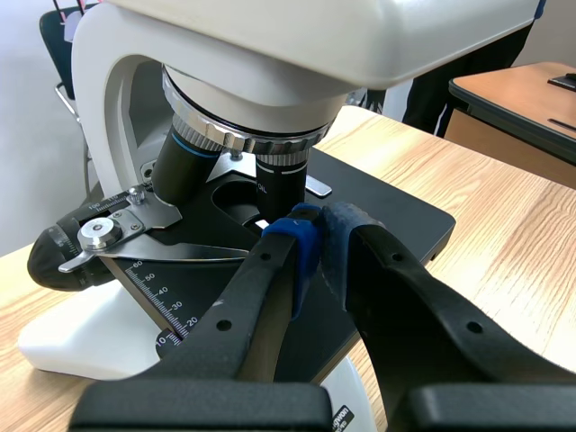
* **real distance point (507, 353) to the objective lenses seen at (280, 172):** 0.098 m
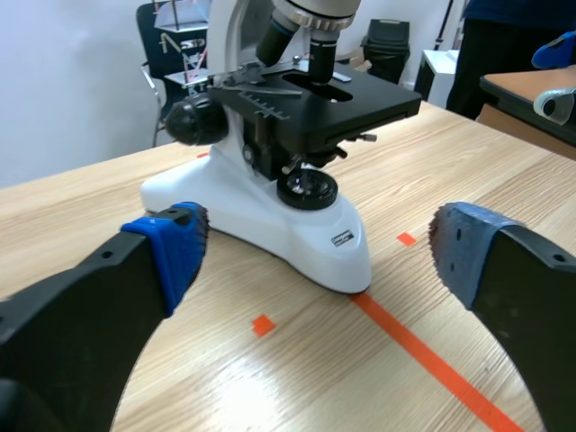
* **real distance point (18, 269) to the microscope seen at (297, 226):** 0.302 m
